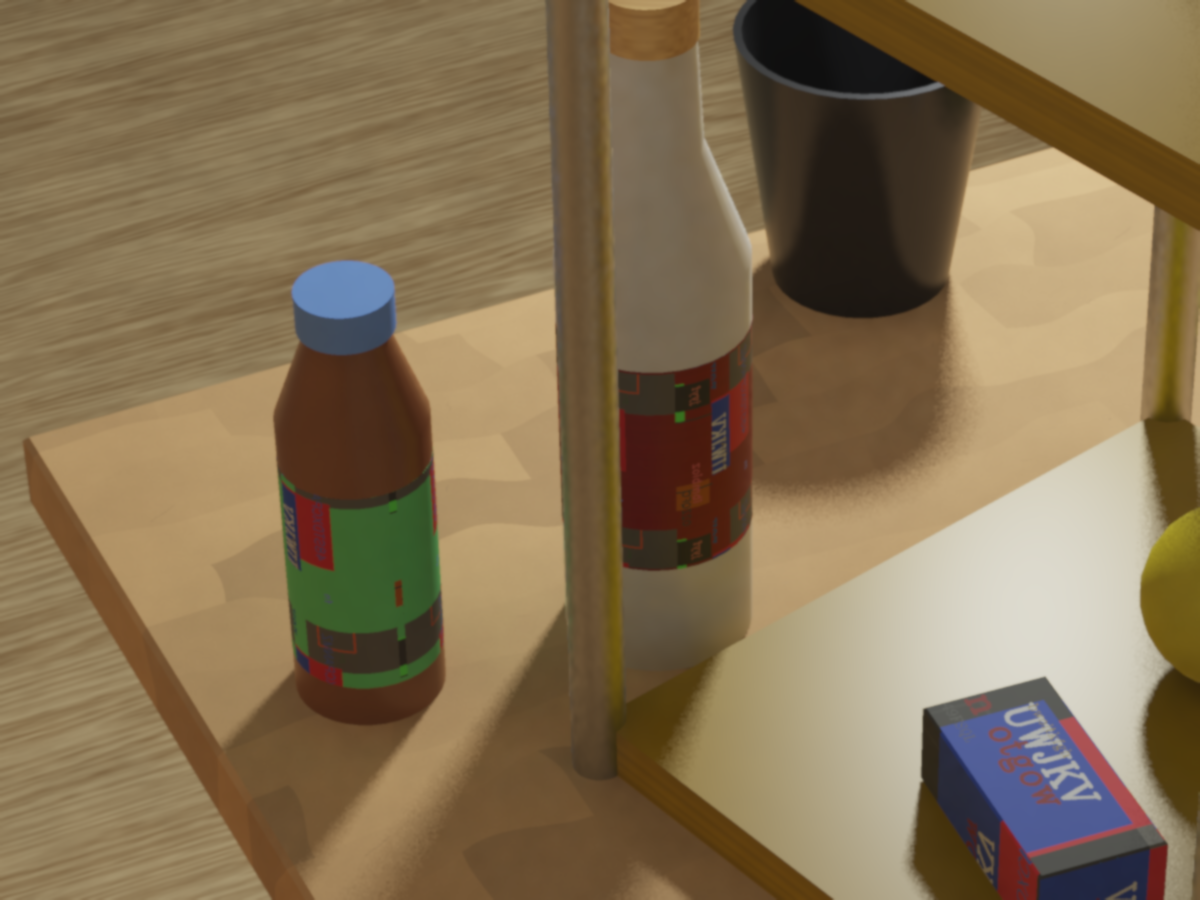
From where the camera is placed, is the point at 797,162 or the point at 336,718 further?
the point at 797,162

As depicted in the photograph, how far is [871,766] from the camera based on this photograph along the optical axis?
1254 mm

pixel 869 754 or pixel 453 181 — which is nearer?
pixel 869 754

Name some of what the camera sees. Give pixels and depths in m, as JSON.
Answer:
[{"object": "box", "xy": [1039, 799], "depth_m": 1.198}, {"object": "cup", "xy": [851, 163], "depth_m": 1.425}]

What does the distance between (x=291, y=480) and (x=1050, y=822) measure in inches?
9.81

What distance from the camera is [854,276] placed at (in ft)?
4.79

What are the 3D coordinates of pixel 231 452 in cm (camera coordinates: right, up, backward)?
(-12.5, -0.1, -141.9)

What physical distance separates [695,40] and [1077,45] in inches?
9.24

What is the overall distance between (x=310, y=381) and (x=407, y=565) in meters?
0.07

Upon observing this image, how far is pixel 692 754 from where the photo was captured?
1.26 meters

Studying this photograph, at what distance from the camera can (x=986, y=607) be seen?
1.31m

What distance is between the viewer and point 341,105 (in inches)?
108.98

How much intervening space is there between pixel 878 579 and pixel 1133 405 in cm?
14.9

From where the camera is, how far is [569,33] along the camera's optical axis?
112.3 centimetres

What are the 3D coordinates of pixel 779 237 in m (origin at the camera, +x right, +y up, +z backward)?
(0.063, 0.074, -1.469)

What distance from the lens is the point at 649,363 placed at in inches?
49.21

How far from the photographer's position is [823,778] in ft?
4.10

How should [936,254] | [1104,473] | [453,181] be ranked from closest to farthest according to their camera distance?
1. [1104,473]
2. [936,254]
3. [453,181]
